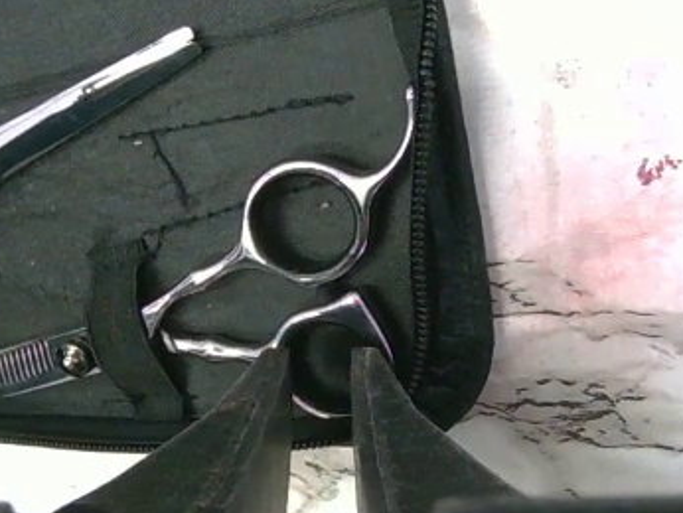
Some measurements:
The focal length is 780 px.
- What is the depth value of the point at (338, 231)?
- 14.8 centimeters.
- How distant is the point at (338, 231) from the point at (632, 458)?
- 7.0 centimeters.
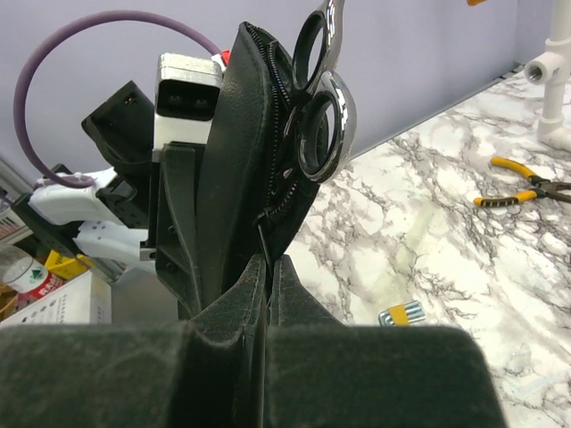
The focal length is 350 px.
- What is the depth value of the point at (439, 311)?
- 46.5 centimeters.
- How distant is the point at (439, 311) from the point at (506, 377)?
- 10.3 centimeters.
